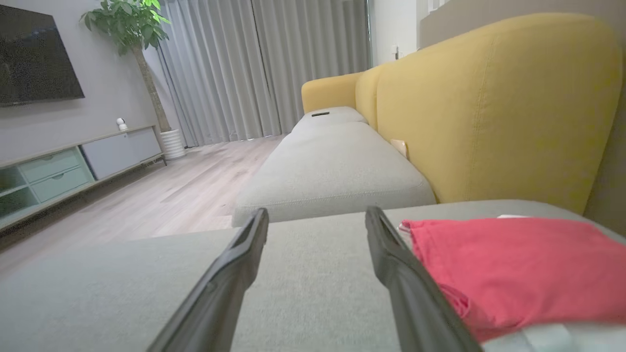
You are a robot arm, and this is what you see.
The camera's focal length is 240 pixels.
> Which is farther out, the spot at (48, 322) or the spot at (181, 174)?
the spot at (181, 174)
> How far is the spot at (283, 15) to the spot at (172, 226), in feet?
approx. 10.4 ft
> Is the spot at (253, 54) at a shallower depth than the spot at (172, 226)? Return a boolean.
false
